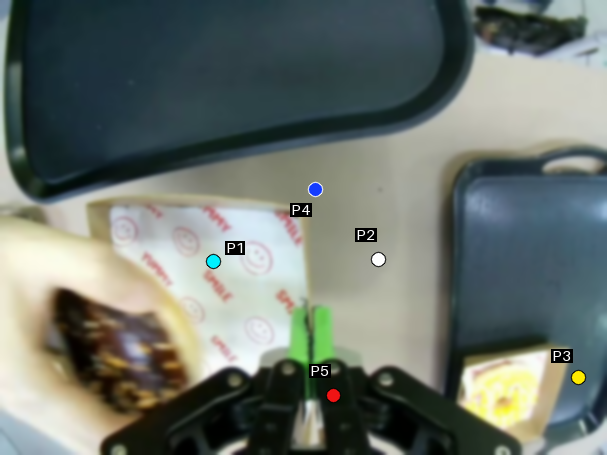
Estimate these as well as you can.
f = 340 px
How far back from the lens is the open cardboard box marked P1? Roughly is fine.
17 cm
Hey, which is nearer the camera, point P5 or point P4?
Point P5
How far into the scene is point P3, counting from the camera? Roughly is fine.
32 cm
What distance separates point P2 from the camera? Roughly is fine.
33 cm
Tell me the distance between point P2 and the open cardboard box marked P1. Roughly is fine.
20 cm
